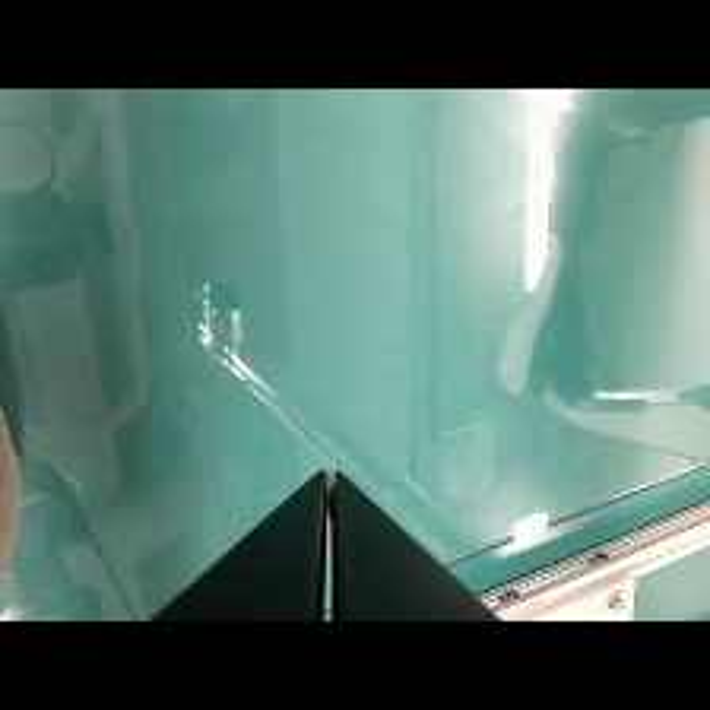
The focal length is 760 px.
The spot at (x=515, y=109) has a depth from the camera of 13.6 inches.
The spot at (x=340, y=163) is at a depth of 12.5 inches.
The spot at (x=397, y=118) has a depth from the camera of 12.7 inches.
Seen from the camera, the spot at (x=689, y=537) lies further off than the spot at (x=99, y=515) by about 7.1 inches.
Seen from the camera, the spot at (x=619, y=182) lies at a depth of 15.3 inches.
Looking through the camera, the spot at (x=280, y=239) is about 12.4 inches away.
